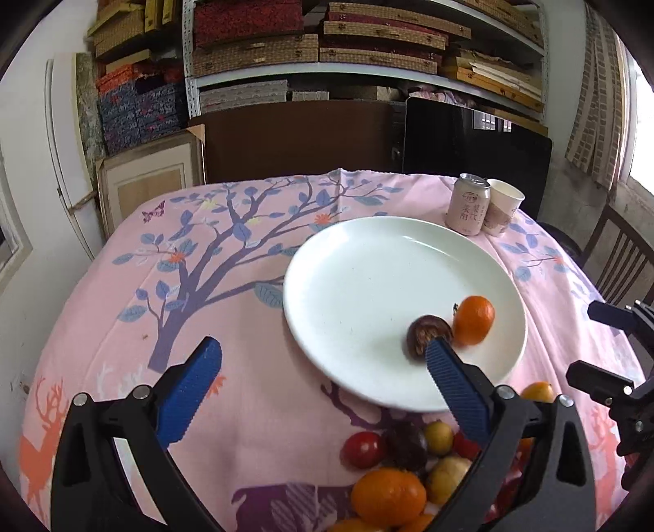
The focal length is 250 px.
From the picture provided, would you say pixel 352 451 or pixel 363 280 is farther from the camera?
pixel 363 280

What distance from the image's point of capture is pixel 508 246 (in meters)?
0.338

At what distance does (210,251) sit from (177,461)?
0.878 ft

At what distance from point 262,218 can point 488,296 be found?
35.0 cm

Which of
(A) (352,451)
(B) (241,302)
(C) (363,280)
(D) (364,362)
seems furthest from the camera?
(C) (363,280)

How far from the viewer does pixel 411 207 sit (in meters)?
0.423

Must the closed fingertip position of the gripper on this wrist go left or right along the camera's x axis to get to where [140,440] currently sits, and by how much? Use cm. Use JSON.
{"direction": "left", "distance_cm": 4.8}

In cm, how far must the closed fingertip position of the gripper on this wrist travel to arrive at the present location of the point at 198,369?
6.6

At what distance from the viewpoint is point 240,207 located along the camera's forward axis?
42.3 cm

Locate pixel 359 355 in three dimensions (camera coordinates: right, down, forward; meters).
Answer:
(0.031, 0.074, 0.207)

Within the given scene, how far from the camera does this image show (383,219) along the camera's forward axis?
12.99 inches

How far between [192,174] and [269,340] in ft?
3.258

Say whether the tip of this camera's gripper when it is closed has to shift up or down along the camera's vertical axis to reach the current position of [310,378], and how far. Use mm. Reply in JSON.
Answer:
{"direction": "down", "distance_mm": 56}

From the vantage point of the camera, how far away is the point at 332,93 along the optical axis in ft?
3.222

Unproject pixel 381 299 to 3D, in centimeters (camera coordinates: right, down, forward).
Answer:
(6.2, 3.1, 26.0)

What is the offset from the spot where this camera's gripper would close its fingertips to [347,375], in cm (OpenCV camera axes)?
(1.8, 4.4, 4.5)

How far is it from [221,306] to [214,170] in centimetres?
95.3

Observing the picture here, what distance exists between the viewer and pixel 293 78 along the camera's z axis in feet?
2.930

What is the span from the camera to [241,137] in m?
0.932

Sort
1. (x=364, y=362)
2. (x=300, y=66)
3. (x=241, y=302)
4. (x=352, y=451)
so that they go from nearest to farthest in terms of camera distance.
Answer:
(x=352, y=451) → (x=364, y=362) → (x=241, y=302) → (x=300, y=66)

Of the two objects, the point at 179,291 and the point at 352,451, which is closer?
the point at 352,451

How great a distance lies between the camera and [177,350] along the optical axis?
210 mm

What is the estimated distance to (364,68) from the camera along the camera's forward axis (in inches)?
31.78

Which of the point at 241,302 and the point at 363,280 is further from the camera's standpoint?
the point at 363,280

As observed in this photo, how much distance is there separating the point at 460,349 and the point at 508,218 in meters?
0.271

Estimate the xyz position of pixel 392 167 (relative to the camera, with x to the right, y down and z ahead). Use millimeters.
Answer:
(318, -469, 1063)

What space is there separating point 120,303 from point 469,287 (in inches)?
17.34
